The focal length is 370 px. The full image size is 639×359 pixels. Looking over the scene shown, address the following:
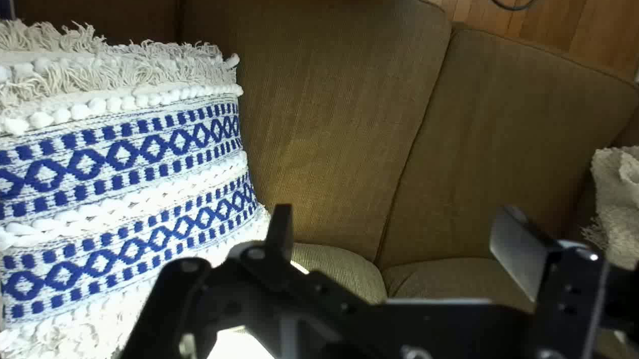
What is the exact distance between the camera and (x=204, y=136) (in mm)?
581

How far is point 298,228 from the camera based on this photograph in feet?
2.871

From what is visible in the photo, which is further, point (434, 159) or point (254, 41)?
point (434, 159)

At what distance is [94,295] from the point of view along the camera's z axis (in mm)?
484

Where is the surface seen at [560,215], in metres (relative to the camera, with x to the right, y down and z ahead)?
(0.628, 0.095, 0.969)

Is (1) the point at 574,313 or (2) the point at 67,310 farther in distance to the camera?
(2) the point at 67,310

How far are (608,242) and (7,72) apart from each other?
1.067 meters

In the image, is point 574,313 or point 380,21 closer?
point 574,313

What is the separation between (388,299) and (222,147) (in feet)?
1.675

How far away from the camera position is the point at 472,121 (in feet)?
2.805

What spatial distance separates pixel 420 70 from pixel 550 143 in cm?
38.9

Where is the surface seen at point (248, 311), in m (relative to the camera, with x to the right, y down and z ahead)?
(-0.022, 0.041, 0.116)

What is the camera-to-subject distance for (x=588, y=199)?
3.071 ft

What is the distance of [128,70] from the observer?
18.58 inches

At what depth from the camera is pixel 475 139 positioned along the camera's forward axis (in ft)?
2.856

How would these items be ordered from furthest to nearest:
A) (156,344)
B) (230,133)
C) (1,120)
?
(230,133)
(1,120)
(156,344)

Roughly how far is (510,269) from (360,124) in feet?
2.253

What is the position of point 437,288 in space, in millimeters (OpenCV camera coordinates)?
(275, 257, 869)

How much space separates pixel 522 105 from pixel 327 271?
58.7cm

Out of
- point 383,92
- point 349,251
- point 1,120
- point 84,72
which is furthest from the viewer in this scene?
point 349,251

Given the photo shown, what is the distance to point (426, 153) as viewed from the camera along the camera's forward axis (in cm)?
86.7

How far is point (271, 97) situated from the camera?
0.759 meters

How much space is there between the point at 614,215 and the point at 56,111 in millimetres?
1046
